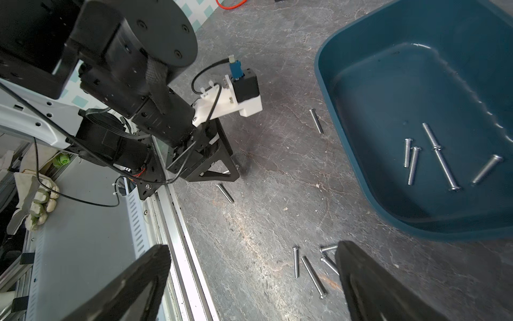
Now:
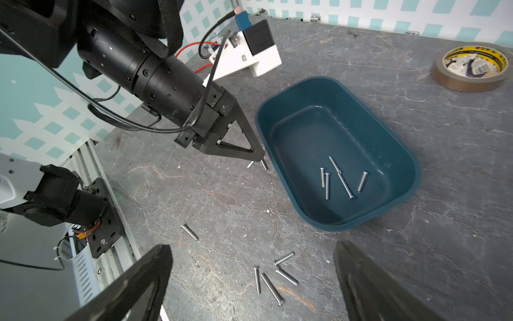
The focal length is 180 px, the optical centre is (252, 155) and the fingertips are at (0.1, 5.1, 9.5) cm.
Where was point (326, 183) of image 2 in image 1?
[412, 162]
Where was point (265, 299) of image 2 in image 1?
[304, 285]
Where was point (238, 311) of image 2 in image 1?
[271, 287]
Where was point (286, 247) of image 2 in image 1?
[337, 234]
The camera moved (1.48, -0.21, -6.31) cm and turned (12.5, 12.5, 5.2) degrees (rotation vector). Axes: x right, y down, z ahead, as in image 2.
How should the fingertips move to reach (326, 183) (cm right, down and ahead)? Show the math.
Same point in image 1: (412, 162)
Lens distortion: small
With the camera's turn undone = (412, 162) rotated by (-12.5, -12.5, -5.2) degrees = (356, 187)
Parallax in x = 356 − 326 = 30 px
Pixels from centre = 356 − 252 = 104 px
Depth = (focal length × move right − pixels from centre × move ahead) ÷ parallax = (180 × 1.48 − 104 × (-6.31)) ÷ 30 = (266.4 − (-656.24)) ÷ 30 = 922.64 ÷ 30 = 30.8 cm
Right of the camera ≈ 12.6 cm
Down from the camera ≈ 4.5 cm
Offset = (right, down, depth) − fingertips = (12.6, 4.5, 30.8) − (0.1, 5.1, 9.5) = (12.5, -0.6, 21.3) cm
Would closing now pinch that exact spot? no
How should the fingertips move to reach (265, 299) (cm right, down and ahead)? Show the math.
Same point in image 1: (304, 285)
Lens distortion: small
With the camera's turn undone = (304, 285) rotated by (-12.5, -12.5, -5.2) degrees = (285, 343)
Parallax in y = 343 − 299 = 44 px
Pixels from centre = 343 − 155 = 188 px
Depth = (focal length × move down − pixels from centre × move ahead) ÷ parallax = (180 × (-0.21) − 188 × (-6.31)) ÷ 44 = (-37.8 − (-1186.28)) ÷ 44 = 1148.48 ÷ 44 = 26.1 cm
Right of the camera ≈ 1.8 cm
Down from the camera ≈ 19.5 cm
Offset = (right, down, depth) − fingertips = (1.8, 19.5, 26.1) − (0.1, 5.1, 9.5) = (1.7, 14.4, 16.6) cm
Would closing now pinch that exact spot? no
